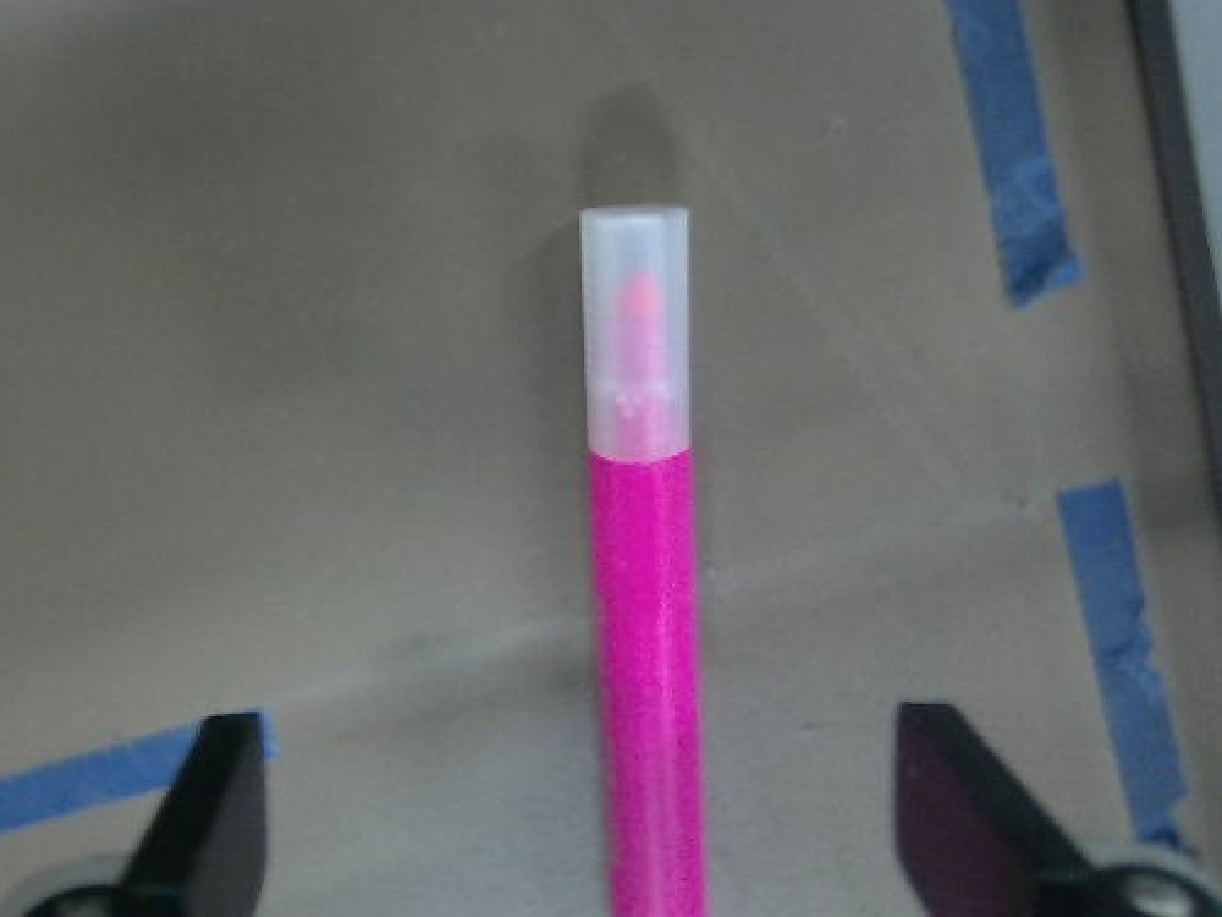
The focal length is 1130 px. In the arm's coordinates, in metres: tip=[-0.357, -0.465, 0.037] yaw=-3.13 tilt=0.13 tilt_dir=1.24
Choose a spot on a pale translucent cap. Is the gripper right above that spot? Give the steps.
Pale translucent cap: at (634, 245)
Where the gripper would land: (565, 602)
Gap right in the picture ≈ 0.011 m
Gap up in the picture ≈ 0.065 m
Picture right, in the arm's axes = (cos(yaw), sin(yaw)) = (cos(-3.13), sin(-3.13)) = (-1.000, -0.012)
Picture up, in the arm's axes = (-sin(yaw), cos(yaw)) = (0.012, -1.000)
Move = gap right · picture right + gap up · picture up = 0.011 · (-1.000, -0.012) + 0.065 · (0.012, -1.000) = (-0.010, -0.065) m
New position = tip + move = (-0.357, -0.465) + (-0.010, -0.065) = (-0.367, -0.530) m
Distance to move = √((-0.010)² + (-0.065)²) = 0.066 m
Lined up (within 0.02 m)? 0.066 ≥ 0.02, so no
